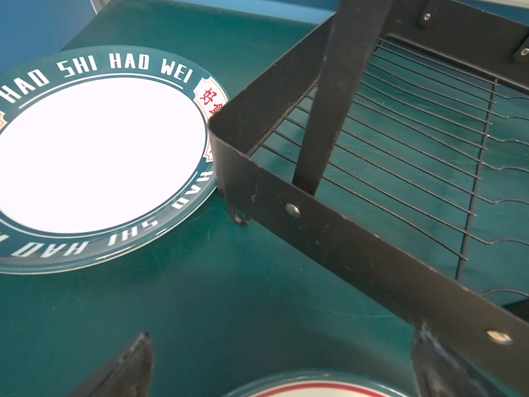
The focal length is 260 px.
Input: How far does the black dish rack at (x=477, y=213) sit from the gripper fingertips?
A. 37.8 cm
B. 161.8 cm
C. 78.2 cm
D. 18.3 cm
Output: D
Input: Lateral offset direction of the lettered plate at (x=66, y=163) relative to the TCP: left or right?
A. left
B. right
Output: A
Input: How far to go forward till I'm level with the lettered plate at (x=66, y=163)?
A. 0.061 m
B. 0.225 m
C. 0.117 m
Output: C
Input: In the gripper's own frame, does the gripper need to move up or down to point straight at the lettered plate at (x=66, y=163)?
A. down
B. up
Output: B
